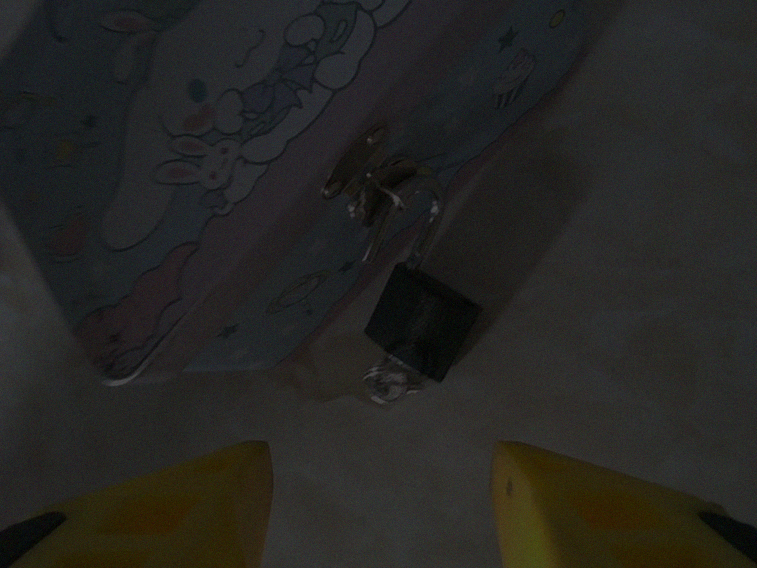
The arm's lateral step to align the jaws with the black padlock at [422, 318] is 0.5 inches to the right.
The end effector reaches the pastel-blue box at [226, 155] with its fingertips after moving 1.5 inches to the left, 2.1 inches up and 1.9 inches forward.
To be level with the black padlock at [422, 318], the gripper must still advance 2.4 inches.
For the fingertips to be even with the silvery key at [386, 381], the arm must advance 2.6 inches.
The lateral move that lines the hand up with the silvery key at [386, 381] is 0.1 inches to the right.
